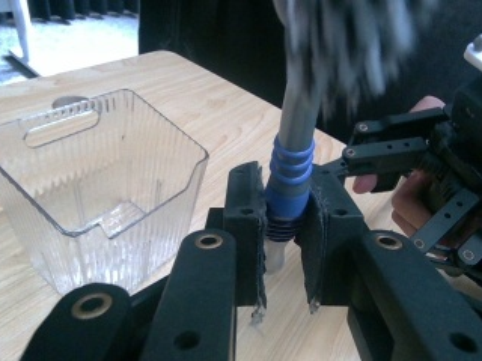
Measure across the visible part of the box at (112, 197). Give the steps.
Real size ≈ 13.8 cm
Edges: (68, 106), (150, 273)
Size in the image = √((150 − 68)² + (273 − 106)²) = 186 px
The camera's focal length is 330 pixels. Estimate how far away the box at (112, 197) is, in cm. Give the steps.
Depth = focal length × real size / size in the image = 330 × 13.8 / 186 = 24.5 cm
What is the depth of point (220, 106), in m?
0.508
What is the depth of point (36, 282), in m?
0.242
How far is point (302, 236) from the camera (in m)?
0.096
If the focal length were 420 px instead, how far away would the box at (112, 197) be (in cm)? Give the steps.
Depth = focal length × real size / size in the image = 420 × 13.8 / 186 = 31.2 cm
